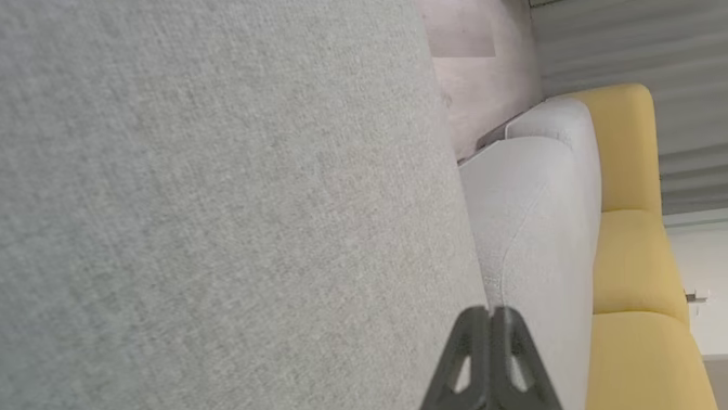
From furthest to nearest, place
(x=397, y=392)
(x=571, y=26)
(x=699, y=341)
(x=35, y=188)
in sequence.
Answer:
(x=571, y=26) → (x=699, y=341) → (x=397, y=392) → (x=35, y=188)

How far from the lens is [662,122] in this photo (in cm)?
323.9

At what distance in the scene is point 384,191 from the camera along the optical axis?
0.817 ft

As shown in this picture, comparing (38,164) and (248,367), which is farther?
(248,367)

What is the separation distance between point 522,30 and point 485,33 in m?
0.985

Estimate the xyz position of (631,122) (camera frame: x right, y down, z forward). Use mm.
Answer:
(1328, -436, 2530)

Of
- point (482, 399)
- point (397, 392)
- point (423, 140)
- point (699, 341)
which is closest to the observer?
point (482, 399)

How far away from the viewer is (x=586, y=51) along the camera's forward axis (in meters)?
3.329

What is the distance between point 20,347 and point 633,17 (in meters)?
3.712

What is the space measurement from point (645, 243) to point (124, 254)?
230.8cm

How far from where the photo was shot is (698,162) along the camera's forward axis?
3205 mm

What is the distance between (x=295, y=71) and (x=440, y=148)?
159 mm

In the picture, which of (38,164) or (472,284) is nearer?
(38,164)

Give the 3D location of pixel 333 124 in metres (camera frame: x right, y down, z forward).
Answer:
(-0.011, -0.031, 0.220)

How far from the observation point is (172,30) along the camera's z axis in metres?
0.159

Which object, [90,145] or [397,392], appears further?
[397,392]

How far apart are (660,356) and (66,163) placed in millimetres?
1510

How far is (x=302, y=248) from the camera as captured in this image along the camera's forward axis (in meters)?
0.188

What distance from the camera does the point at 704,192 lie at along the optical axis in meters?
3.230

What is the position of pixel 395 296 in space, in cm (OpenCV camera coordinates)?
(1.4, 4.1, 23.9)

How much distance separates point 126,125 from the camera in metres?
0.141

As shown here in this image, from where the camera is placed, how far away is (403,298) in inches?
9.73

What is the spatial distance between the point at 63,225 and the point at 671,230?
357.5 cm
